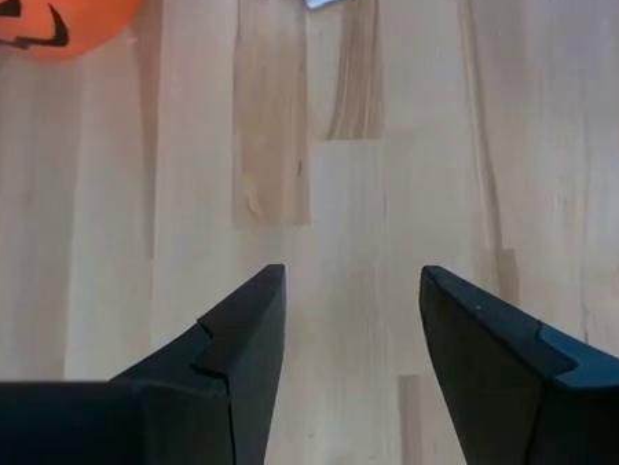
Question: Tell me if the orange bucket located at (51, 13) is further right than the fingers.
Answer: no

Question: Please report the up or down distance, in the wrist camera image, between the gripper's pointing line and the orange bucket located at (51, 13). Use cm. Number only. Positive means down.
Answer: -7.3

